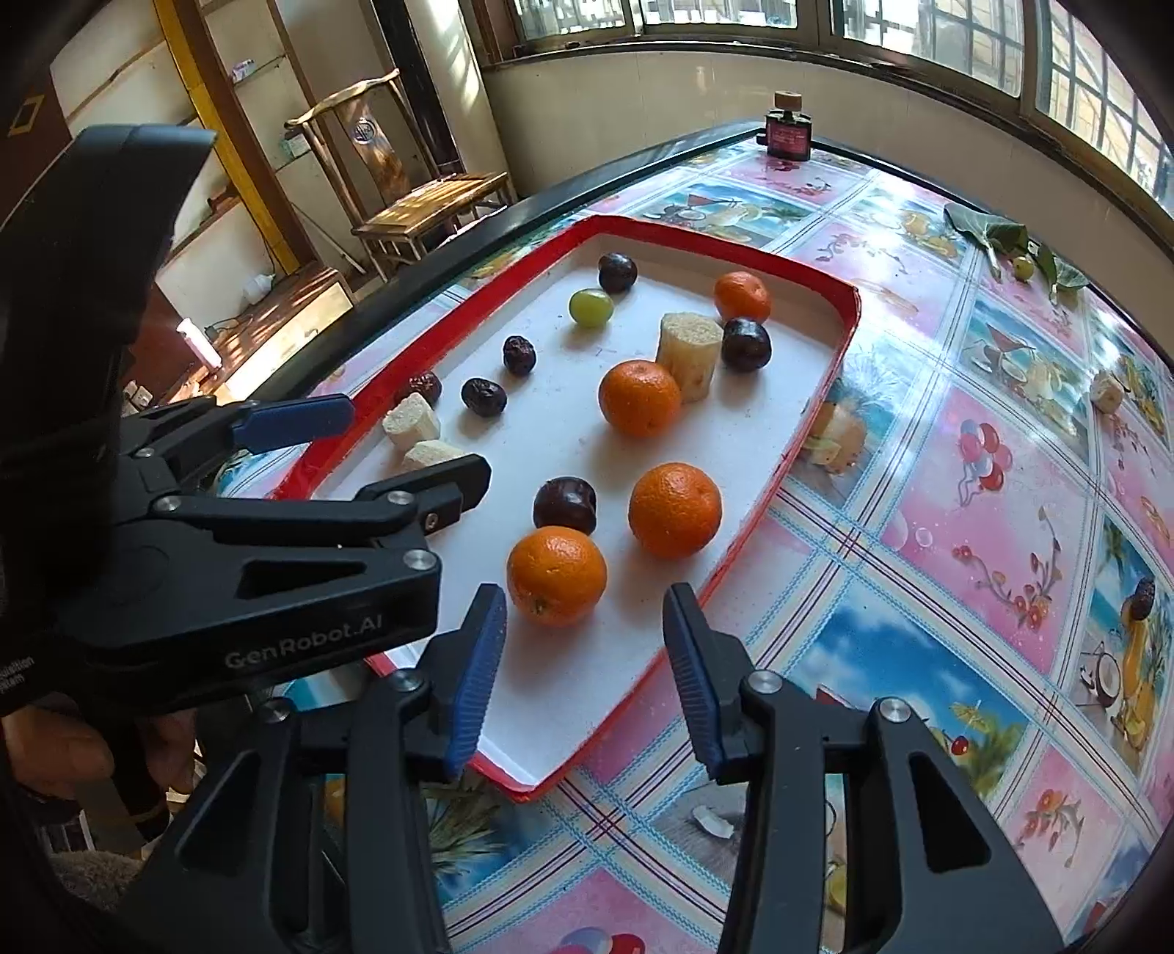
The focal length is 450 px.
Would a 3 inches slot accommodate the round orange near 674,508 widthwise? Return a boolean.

true

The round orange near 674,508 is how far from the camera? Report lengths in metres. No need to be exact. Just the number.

0.15

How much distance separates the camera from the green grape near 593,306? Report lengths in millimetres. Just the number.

243

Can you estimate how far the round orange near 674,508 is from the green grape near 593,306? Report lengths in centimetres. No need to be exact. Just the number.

14

